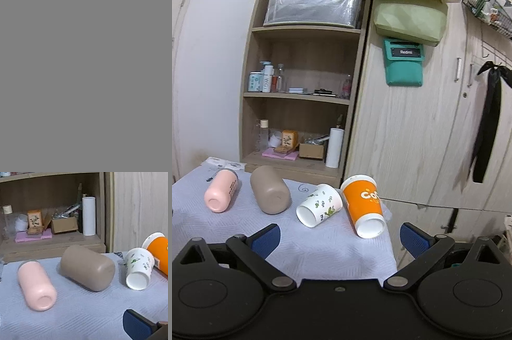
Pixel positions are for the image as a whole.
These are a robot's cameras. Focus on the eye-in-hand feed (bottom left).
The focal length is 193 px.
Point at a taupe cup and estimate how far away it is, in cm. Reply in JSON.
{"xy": [88, 268], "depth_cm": 38.6}
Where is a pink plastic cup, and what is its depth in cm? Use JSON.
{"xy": [37, 286], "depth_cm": 35.1}
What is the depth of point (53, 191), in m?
0.982
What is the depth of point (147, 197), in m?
0.693
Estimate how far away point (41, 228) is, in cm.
92.2
